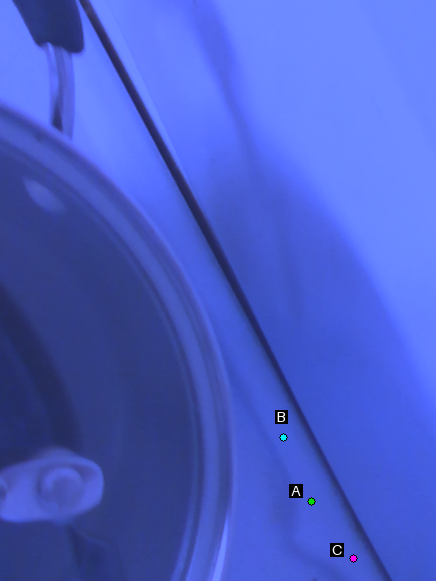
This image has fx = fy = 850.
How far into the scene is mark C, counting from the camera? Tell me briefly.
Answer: It's roughly 11.4 inches from the lens.
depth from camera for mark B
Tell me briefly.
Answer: 11.2 inches, roughly.
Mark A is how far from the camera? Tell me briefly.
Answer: Estimated at 11.3 inches.
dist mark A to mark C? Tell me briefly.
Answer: I get 1.0 inches.
